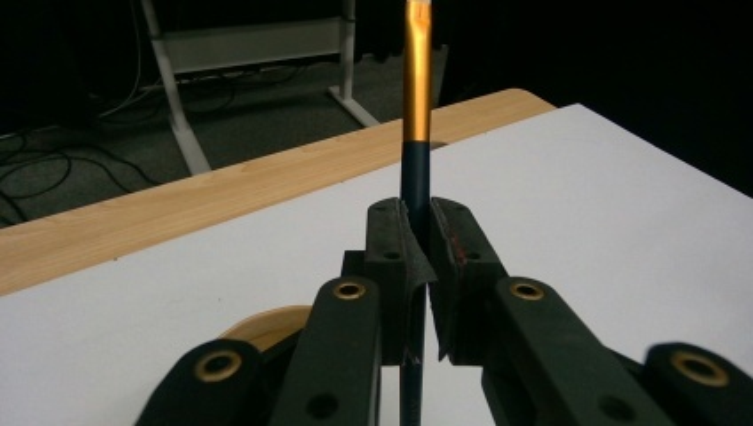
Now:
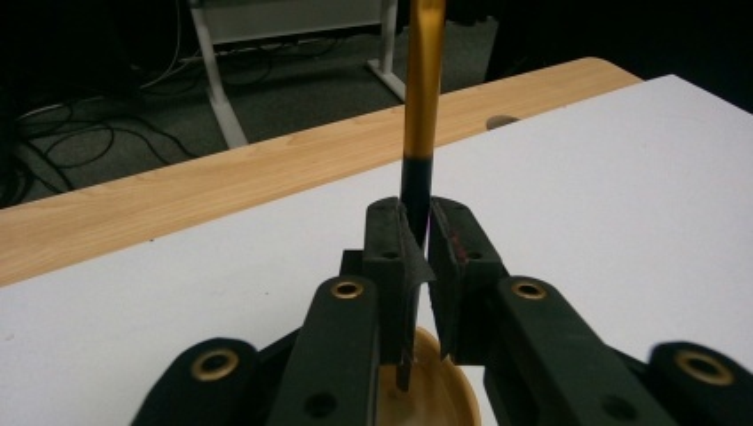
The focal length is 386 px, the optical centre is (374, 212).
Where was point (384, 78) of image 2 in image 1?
[345, 104]
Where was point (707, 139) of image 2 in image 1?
[601, 158]
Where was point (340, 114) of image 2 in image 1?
[302, 139]
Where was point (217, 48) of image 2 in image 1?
[178, 77]
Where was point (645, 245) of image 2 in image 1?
[543, 247]
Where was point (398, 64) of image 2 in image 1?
[358, 90]
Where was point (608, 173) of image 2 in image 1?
[518, 188]
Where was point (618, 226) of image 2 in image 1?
[523, 232]
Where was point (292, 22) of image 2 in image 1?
[253, 52]
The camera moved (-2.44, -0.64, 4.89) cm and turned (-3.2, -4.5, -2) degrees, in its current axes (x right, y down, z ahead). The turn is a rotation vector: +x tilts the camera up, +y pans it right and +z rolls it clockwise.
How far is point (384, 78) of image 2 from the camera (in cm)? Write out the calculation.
In image 1: (345, 104)
Lens distortion: small
Corrected for the turn = (345, 104) rotated by (3.2, 4.5, 2) degrees = (379, 80)
Disparity in x = 379 - 384 = -5 px, too small to triangulate
Depth by eye ≈ 173.2 cm
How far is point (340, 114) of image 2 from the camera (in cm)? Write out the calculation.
In image 1: (302, 139)
Lens distortion: small
Corrected for the turn = (302, 139) rotated by (3.2, 4.5, 2) degrees = (335, 115)
Disparity in x = 335 - 340 = -5 px, too small to triangulate
Depth by eye ≈ 156.2 cm
